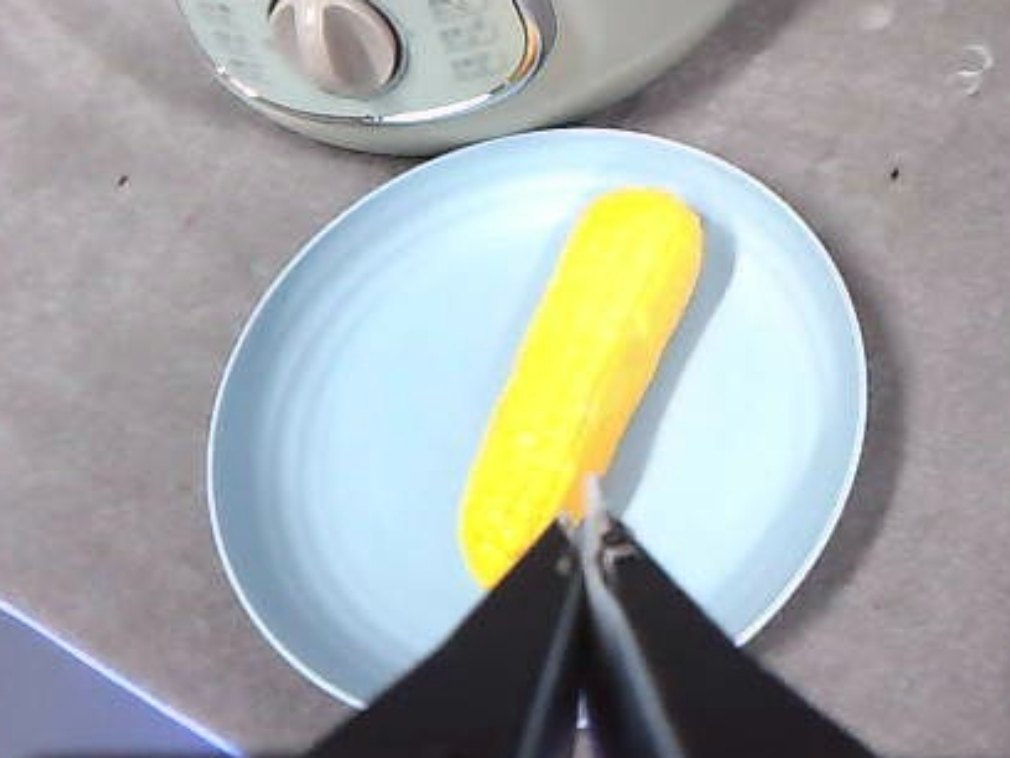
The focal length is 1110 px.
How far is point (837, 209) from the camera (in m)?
0.372
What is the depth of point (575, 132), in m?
0.379
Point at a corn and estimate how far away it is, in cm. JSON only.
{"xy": [607, 313], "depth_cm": 32.5}
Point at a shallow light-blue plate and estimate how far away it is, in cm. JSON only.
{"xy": [372, 362], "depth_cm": 37.1}
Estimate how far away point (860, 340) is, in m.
0.316
